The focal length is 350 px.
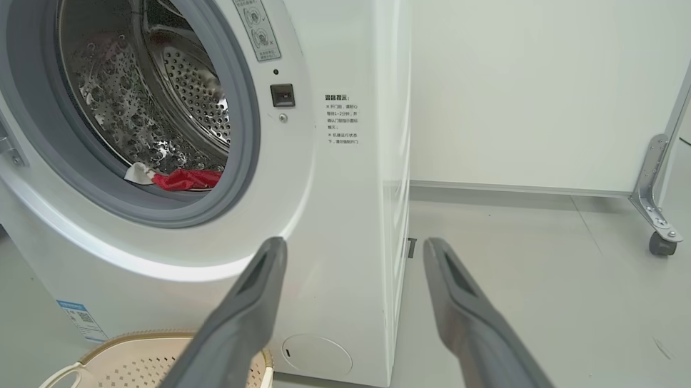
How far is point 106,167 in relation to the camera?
481 mm

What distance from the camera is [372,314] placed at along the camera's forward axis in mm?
434

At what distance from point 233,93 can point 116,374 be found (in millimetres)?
443

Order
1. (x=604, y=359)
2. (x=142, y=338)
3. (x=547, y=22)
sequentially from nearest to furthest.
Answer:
1. (x=142, y=338)
2. (x=604, y=359)
3. (x=547, y=22)

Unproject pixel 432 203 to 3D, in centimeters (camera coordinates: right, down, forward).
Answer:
(25.0, 2.7, 102.4)

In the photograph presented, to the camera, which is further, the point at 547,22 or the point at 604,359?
the point at 547,22

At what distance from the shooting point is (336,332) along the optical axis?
46.6 cm

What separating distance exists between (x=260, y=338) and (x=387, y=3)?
29.8 cm

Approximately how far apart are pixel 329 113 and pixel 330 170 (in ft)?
0.17

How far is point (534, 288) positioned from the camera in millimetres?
708

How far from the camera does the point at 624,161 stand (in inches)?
32.75

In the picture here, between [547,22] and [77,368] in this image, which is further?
[547,22]

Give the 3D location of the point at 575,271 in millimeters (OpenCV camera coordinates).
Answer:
(493, 165, 743)

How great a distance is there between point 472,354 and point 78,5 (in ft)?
1.95

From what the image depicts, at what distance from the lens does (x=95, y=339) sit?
0.60 meters

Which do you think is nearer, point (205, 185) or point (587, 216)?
point (205, 185)

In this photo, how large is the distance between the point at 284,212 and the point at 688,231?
1001 mm

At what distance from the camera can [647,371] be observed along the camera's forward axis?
0.52m

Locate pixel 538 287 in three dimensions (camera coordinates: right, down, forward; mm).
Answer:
(396, 191, 707)

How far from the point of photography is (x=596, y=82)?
2.512 feet

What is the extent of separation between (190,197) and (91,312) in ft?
1.02

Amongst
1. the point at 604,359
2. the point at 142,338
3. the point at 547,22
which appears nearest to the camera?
the point at 142,338

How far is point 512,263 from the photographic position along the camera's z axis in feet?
2.55
